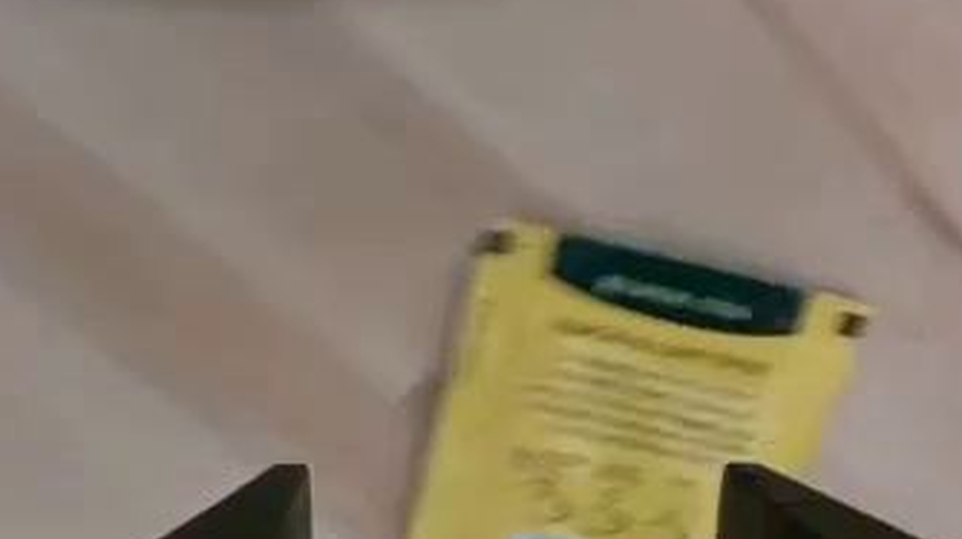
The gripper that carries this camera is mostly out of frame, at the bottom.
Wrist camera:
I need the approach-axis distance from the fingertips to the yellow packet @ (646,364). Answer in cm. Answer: 5.1
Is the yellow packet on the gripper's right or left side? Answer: right
